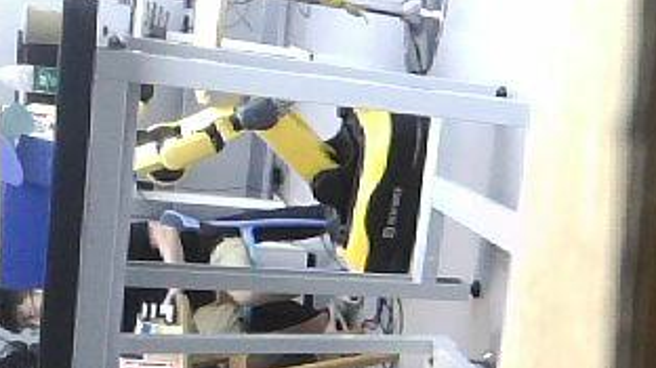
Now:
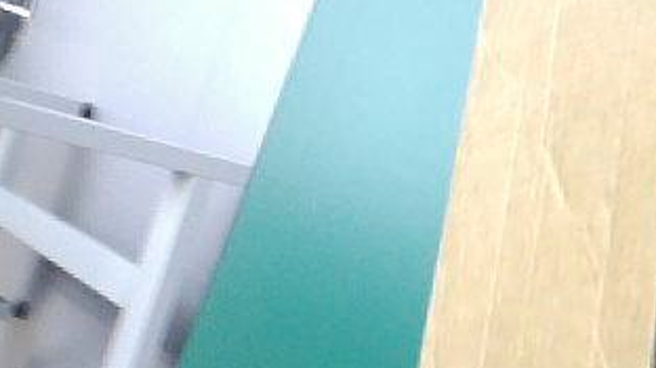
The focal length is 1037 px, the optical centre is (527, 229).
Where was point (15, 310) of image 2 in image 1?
[472, 290]
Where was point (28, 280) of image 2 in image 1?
[477, 261]
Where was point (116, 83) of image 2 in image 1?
[520, 59]
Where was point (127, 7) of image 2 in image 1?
out of view
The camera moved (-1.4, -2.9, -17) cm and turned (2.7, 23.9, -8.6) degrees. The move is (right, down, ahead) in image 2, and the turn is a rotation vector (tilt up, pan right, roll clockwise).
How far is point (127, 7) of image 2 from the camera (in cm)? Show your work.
Same point in image 1: out of view, so can't triangulate
Depth by eye ≈ 285.1 cm
